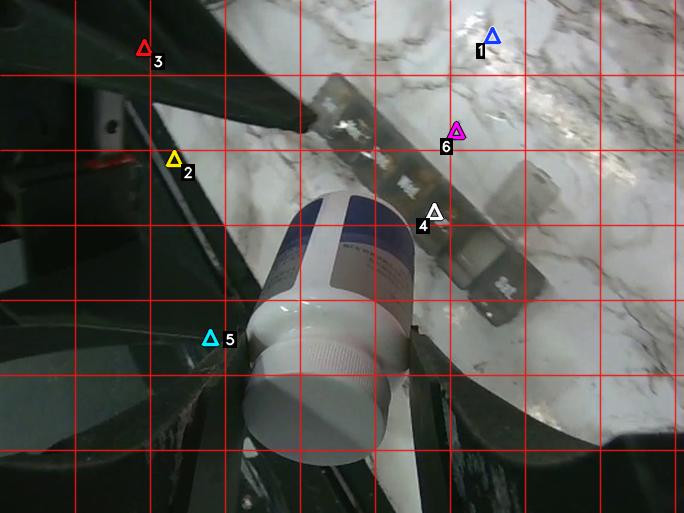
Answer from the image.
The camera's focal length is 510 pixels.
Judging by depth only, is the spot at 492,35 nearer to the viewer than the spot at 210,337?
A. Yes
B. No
B.
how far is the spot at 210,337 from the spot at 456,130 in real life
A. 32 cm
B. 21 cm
B.
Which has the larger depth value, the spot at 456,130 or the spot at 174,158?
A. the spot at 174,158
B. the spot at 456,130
A.
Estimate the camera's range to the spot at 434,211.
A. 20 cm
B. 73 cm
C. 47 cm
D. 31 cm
D.
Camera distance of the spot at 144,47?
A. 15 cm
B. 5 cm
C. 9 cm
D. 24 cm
A.
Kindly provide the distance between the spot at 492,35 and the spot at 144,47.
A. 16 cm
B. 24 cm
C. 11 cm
B.
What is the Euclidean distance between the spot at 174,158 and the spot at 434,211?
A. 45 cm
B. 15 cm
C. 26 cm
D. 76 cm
C.
